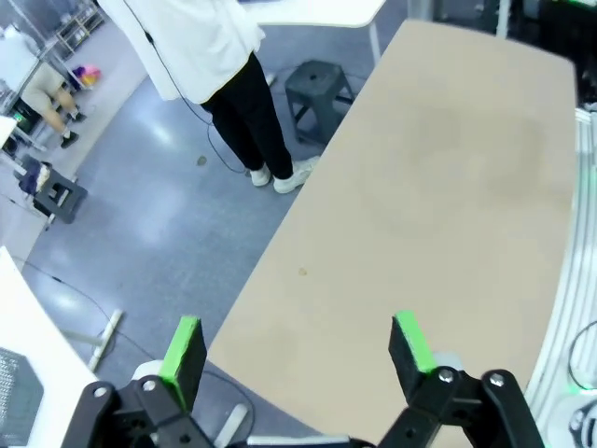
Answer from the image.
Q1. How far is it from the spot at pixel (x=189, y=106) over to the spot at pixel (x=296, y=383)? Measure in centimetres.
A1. Estimated: 251.3 cm.

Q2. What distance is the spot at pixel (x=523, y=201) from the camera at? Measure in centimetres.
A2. 60.9 cm, roughly.

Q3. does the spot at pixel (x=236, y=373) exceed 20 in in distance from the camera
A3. yep

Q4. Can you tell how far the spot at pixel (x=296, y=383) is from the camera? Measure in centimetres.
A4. Estimated at 59.6 cm.

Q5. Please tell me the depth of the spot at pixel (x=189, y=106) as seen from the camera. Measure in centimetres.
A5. Around 255.9 cm.

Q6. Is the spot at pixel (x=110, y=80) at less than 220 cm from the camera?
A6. nope

